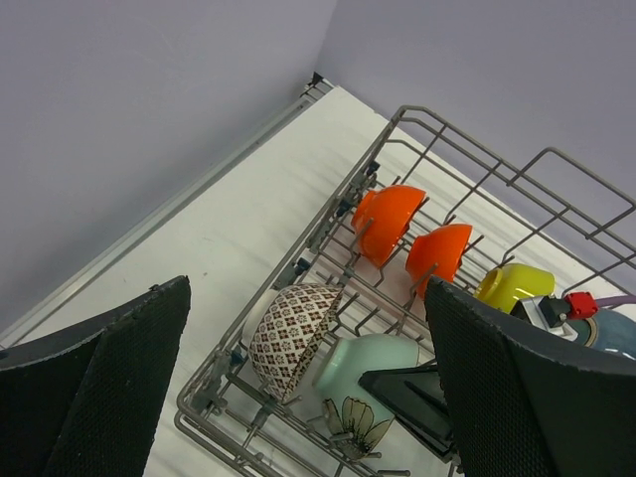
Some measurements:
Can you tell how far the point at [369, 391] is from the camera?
roughly 0.307 meters

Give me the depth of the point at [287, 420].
roughly 0.374 meters

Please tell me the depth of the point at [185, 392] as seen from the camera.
roughly 0.247 meters

